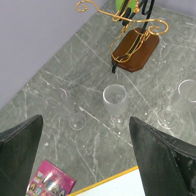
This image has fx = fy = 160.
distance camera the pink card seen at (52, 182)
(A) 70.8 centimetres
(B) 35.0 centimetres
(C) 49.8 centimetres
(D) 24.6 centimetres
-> (C)
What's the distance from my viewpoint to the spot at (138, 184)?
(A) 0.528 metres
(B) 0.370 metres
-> (B)
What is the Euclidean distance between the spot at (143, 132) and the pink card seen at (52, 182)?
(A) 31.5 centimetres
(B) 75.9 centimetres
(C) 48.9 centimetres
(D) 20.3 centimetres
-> (C)
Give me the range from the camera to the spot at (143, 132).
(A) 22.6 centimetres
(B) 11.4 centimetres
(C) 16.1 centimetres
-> (B)
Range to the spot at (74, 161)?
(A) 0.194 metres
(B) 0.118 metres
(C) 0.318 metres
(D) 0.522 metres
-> (D)
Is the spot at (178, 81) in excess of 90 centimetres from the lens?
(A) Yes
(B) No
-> (B)
